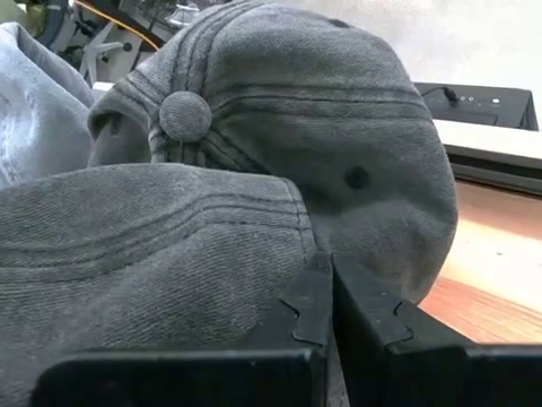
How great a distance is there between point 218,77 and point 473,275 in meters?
0.200

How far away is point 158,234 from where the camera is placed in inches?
4.31

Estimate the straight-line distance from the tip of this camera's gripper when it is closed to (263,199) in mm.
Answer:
30

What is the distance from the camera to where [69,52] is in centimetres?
315.6

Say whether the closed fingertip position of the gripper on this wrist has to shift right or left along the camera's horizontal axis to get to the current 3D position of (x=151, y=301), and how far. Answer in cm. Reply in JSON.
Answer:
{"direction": "left", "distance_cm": 5.0}

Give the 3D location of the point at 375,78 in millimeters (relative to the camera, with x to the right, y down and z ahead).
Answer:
(36, -43, 124)

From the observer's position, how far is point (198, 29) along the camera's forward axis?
0.449 ft

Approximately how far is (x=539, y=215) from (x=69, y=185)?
9.68 inches

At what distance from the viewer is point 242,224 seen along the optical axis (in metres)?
0.109

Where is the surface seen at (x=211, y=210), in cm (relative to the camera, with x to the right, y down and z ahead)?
(-1.7, 0.2, 11.1)

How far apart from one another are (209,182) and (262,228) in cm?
2.3

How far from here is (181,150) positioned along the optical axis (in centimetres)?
13.6

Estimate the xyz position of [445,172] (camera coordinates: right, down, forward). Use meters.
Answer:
(0.062, -0.011, 0.125)

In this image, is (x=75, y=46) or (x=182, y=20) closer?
(x=182, y=20)

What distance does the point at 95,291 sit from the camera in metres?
0.104

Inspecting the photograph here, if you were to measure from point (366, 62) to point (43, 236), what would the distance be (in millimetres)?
116

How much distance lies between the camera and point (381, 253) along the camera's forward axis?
12.0 cm

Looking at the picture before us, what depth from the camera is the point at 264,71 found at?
128 mm

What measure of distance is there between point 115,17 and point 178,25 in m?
0.772

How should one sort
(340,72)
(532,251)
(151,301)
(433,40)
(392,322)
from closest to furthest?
1. (392,322)
2. (151,301)
3. (340,72)
4. (532,251)
5. (433,40)

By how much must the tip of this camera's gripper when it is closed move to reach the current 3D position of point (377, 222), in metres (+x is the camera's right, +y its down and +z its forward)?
(0.018, -0.012, 0.015)

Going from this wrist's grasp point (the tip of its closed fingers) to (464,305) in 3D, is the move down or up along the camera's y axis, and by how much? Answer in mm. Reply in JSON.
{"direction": "down", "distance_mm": 47}

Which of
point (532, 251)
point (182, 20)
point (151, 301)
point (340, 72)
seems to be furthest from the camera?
point (182, 20)

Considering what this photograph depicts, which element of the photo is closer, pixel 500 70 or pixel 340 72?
pixel 340 72

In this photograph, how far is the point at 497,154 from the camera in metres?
0.221

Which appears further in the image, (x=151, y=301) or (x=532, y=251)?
(x=532, y=251)

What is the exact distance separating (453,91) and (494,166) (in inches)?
18.38
